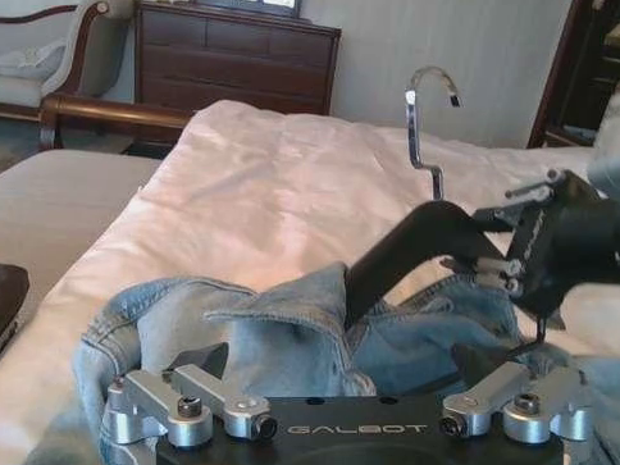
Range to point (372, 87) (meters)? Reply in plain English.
The range from the camera to point (372, 87) is 3.524 m.
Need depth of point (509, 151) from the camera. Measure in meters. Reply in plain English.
Along the camera's viewing axis, point (509, 151) is 1.691 m out.
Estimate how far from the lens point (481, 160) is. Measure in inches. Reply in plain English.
Looking through the camera, point (481, 160) is about 57.7 in away.
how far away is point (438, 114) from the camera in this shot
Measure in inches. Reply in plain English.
Point (438, 114) has a depth from the camera of 143.0 in.
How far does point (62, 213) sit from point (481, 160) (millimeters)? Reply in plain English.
From point (481, 160) to point (62, 213) it is 1112 mm.
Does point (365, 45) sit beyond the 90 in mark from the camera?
Yes
